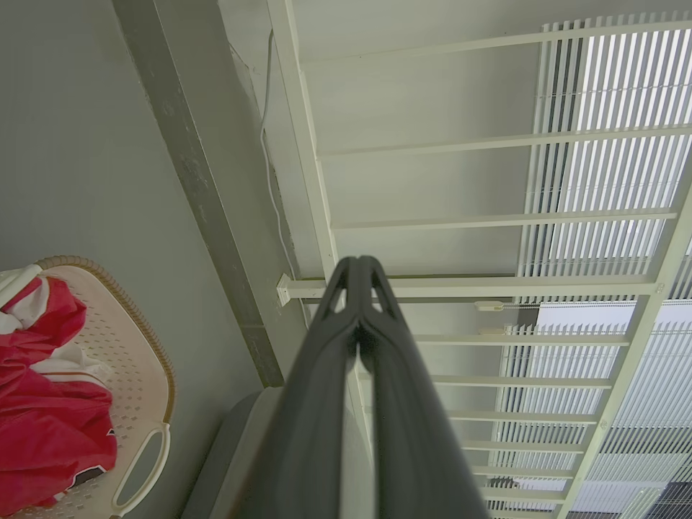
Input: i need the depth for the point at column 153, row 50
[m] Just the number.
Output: 0.585
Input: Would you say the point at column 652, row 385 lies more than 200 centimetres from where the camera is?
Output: No
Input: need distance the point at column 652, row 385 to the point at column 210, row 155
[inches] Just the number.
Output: 63.0
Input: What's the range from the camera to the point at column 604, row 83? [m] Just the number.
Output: 0.751
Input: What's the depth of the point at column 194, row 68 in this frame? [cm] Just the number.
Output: 66.3
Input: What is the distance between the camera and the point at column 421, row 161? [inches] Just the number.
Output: 39.8
